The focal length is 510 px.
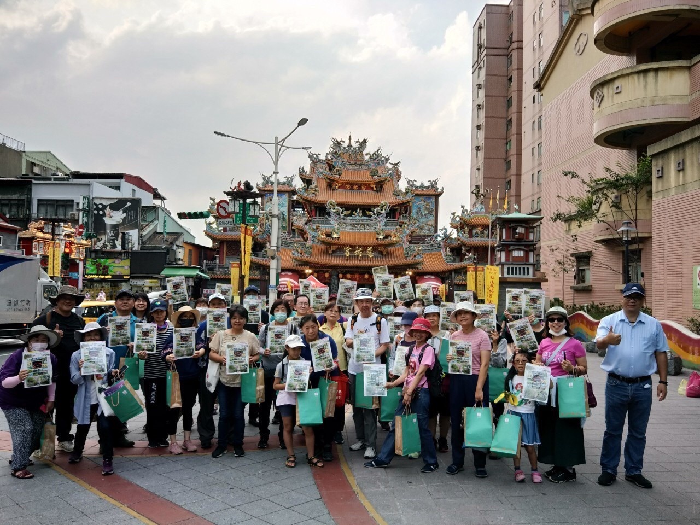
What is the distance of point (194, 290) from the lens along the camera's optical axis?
1693 inches

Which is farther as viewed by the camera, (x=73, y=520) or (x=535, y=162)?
(x=535, y=162)

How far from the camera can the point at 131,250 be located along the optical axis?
43844 mm

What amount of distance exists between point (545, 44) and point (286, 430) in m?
47.5

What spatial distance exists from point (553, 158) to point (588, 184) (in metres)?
7.69

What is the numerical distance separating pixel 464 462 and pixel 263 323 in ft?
11.7

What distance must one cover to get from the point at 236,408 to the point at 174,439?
2.92ft

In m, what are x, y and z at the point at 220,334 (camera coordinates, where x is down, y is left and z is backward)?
(0.90, 1.62, -6.43)

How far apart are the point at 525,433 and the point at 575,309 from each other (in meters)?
20.1

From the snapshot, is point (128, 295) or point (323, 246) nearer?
point (128, 295)

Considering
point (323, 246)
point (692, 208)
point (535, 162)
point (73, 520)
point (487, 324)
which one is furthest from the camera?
point (535, 162)

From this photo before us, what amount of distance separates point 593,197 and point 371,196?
21.9 m

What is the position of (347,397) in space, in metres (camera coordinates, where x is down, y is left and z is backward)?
(1.80, 0.03, -6.82)

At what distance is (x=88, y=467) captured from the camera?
5.84m

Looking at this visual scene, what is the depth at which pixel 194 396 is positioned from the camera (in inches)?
263

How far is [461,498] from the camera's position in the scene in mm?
4980

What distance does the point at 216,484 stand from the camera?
210 inches

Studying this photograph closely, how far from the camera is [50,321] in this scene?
20.2 ft

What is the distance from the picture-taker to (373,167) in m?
42.8

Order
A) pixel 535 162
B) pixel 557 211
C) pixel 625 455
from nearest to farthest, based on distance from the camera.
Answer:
pixel 625 455
pixel 557 211
pixel 535 162

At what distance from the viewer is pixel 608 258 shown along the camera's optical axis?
22219mm

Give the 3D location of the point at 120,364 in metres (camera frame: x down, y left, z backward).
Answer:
(1.29, 2.89, -6.49)

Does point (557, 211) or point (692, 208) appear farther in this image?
point (557, 211)
